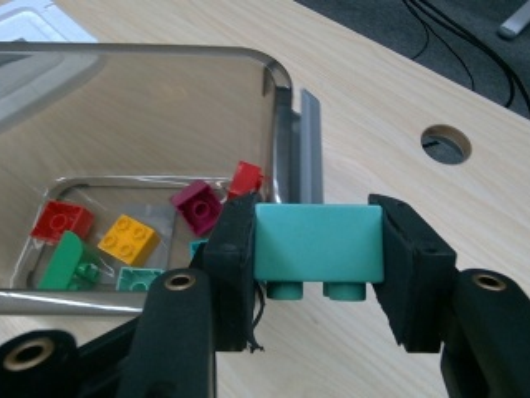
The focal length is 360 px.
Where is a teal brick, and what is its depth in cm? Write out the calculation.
Location: (317, 242)
Endpoints: (318, 204), (318, 281)
Apparent span = 281 - 204 = 77 px
Physical span ≈ 1.8 cm
Depth = focal length × physical span / apparent span = 360 × 1.8 / 77 = 8.4 cm
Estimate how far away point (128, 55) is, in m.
0.23
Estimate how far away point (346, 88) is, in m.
0.39
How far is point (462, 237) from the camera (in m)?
0.31
